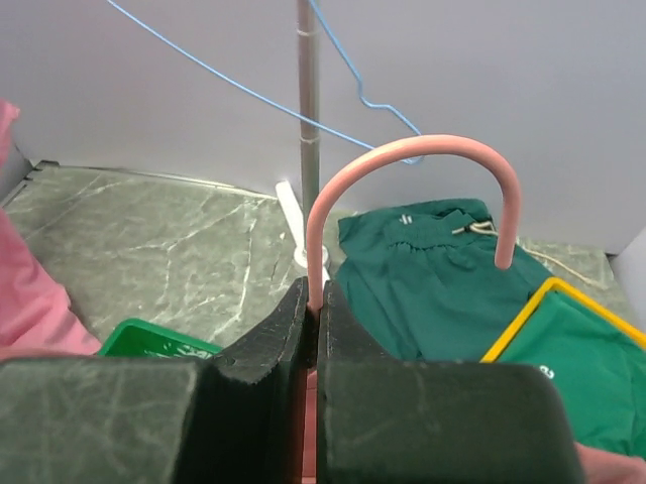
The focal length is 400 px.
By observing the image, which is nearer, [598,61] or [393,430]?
[393,430]

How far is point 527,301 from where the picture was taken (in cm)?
59.4

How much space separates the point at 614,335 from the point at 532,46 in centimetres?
41.1

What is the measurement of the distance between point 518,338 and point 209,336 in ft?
1.420

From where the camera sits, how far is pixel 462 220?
2.290 ft

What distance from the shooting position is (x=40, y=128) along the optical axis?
0.759m

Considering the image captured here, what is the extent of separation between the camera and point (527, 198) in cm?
69.5

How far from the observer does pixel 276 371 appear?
2.58 inches

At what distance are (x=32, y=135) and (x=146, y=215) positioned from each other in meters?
0.306

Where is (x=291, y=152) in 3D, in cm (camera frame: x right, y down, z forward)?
(-7.2, -15.9, 72.1)

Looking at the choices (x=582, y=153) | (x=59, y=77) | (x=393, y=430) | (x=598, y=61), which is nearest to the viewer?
(x=393, y=430)

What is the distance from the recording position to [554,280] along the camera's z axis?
607 millimetres

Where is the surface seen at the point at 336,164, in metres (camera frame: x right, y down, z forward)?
(0.010, -0.136, 0.720)

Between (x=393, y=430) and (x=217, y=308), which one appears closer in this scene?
(x=393, y=430)

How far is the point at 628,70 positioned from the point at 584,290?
35.3 cm

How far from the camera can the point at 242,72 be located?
2.046 ft

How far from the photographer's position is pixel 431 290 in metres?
0.615

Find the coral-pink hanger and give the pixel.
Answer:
[406, 148]
